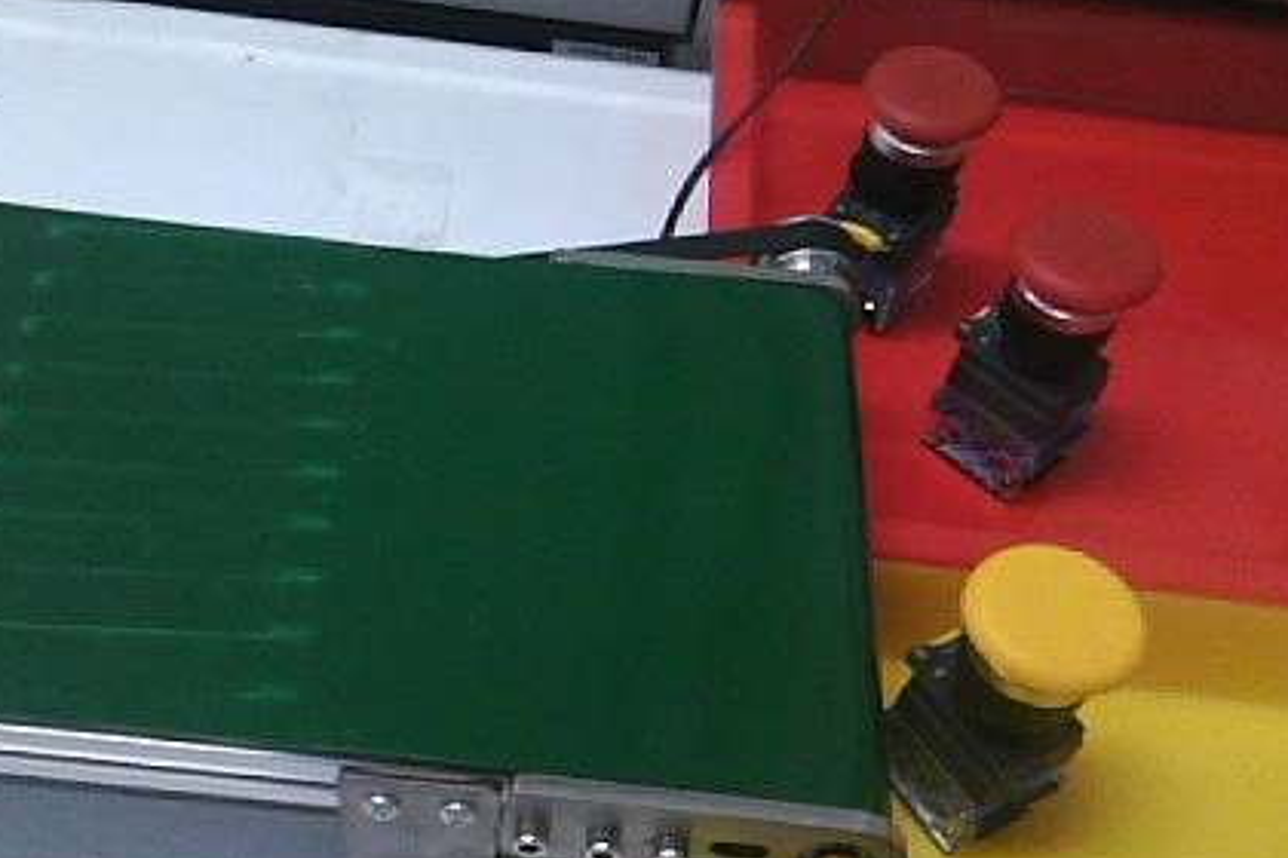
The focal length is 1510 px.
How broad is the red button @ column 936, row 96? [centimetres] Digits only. 3.6
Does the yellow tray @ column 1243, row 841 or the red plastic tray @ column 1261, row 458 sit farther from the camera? red plastic tray
